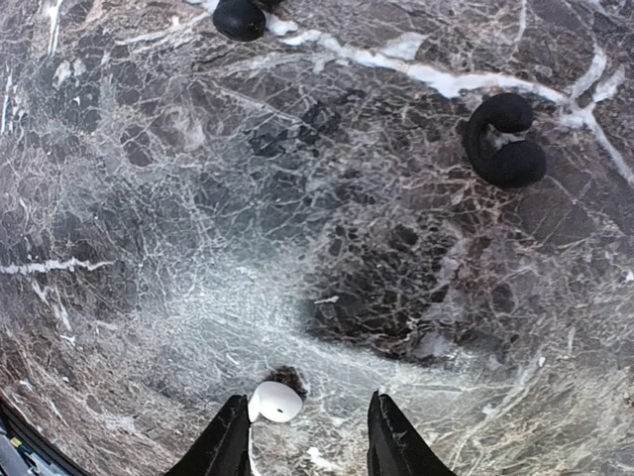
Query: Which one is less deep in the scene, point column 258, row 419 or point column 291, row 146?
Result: Point column 291, row 146 is closest.
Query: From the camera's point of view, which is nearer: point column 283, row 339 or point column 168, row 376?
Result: Point column 283, row 339 is closer.
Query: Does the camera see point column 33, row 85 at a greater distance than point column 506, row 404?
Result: Yep.
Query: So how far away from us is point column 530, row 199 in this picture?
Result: The depth is 88 mm.
